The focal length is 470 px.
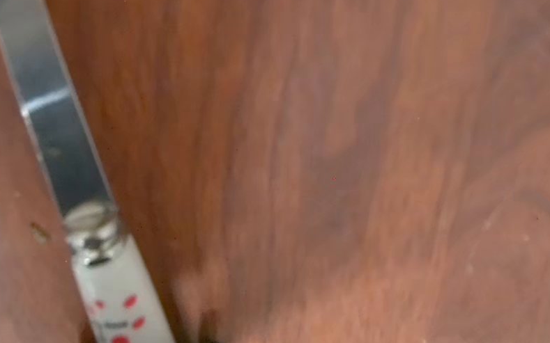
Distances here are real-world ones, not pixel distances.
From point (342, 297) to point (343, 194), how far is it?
1.04 inches

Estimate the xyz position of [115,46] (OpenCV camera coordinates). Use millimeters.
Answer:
(-20, -14, 54)

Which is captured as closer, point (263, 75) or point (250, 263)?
point (263, 75)

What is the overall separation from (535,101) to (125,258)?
0.069 meters

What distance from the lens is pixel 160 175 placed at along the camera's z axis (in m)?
0.068

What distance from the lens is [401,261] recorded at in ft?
0.331

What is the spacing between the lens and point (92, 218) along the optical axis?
0.212 ft

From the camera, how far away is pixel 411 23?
6.8cm

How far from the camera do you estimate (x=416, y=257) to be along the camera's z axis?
101 millimetres

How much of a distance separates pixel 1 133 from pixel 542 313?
125mm

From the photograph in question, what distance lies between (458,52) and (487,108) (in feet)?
0.042

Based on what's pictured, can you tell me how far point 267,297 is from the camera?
94 mm

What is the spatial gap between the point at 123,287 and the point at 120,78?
0.106 ft

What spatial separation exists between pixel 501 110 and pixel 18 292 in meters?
0.083

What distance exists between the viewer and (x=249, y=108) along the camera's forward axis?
6.7 cm

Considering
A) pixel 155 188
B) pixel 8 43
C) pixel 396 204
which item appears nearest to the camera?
pixel 8 43

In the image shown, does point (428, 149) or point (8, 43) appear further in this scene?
point (428, 149)

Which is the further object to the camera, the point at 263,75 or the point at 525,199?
the point at 525,199

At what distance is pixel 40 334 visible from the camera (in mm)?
80

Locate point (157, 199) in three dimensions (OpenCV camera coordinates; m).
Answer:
(-0.018, 0.004, 0.071)

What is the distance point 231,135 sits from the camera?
0.069 meters

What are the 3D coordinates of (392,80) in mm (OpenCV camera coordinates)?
(16, -13, 73)

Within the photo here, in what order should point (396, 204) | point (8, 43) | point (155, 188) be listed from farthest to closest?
point (396, 204) → point (155, 188) → point (8, 43)
